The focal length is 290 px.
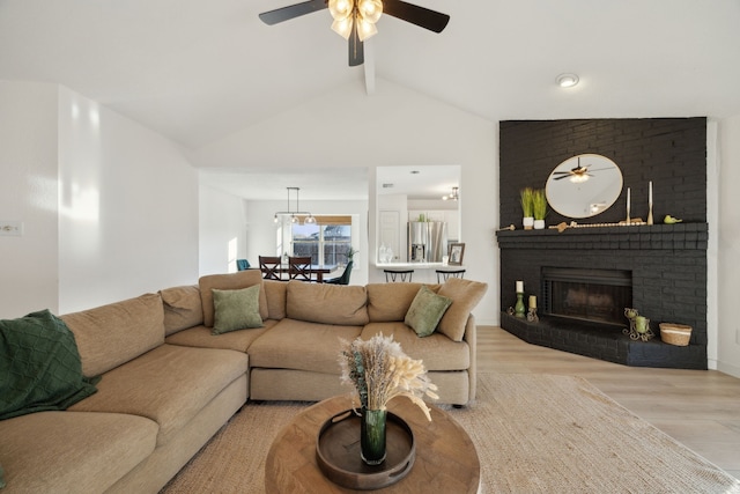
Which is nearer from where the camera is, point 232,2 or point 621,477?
point 621,477

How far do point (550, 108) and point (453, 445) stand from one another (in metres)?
3.99

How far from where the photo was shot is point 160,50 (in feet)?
8.23

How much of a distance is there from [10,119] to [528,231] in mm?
5280

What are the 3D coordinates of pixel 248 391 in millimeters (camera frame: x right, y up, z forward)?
(-913, -1081, 2178)

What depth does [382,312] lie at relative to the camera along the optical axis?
2.73 m

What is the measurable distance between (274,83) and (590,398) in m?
4.53

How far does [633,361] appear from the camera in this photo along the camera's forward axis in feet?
9.48

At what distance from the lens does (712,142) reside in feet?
9.59

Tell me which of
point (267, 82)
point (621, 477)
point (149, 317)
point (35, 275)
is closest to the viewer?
point (621, 477)

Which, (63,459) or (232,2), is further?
(232,2)

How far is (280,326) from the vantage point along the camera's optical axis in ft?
8.39

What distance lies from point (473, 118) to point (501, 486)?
420 cm

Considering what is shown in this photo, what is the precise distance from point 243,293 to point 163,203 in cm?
222

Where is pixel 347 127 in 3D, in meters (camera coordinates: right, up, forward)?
(-0.33, 1.76, 4.30)

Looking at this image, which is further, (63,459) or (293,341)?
(293,341)

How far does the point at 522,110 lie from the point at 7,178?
5.29m

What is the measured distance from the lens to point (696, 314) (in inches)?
114

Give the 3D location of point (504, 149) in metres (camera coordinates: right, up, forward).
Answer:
(1.91, 1.38, 4.12)

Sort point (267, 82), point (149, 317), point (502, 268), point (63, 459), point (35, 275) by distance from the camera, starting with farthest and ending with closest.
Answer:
point (502, 268)
point (267, 82)
point (35, 275)
point (149, 317)
point (63, 459)

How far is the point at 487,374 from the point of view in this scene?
8.87ft

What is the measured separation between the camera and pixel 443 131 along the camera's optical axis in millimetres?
4246

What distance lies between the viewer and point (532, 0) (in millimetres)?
2396
